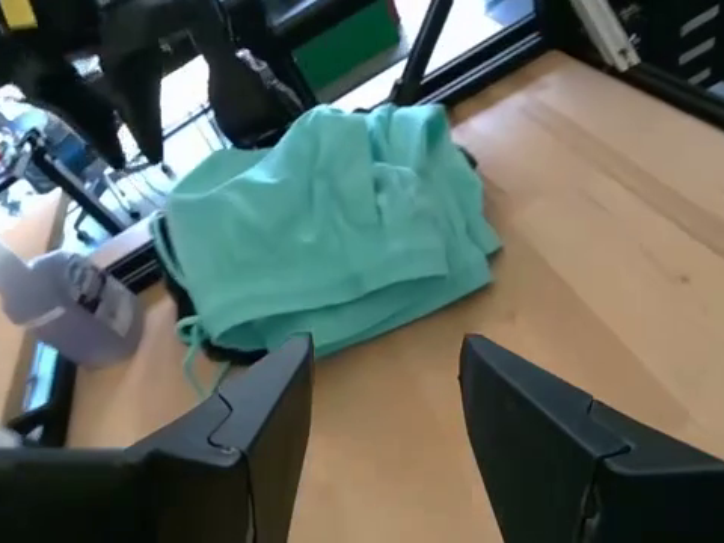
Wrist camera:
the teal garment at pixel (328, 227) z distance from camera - 42.9 cm
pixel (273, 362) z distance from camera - 8.9 cm
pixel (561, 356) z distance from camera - 36.9 cm
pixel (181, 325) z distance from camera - 39.9 cm
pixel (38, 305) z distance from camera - 49.6 cm
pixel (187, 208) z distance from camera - 42.5 cm
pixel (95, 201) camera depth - 211.8 cm
